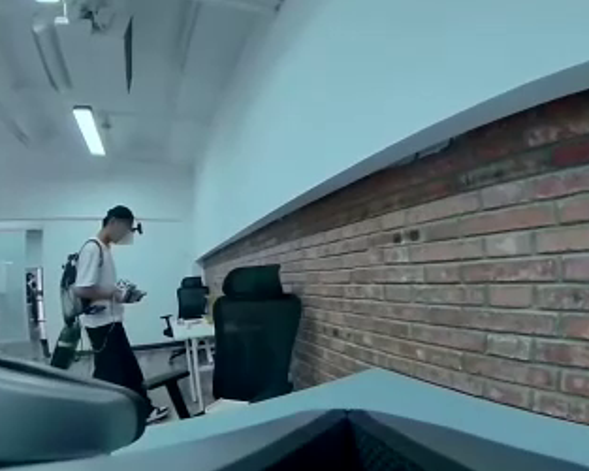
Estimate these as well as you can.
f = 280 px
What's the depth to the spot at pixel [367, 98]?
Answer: 81.3 cm
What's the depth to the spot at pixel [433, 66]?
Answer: 58.6 cm
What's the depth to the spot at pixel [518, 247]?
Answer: 50.1 cm
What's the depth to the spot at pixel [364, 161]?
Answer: 82.6 cm
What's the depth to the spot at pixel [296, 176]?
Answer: 123.2 cm
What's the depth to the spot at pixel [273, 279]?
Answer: 136.0 cm
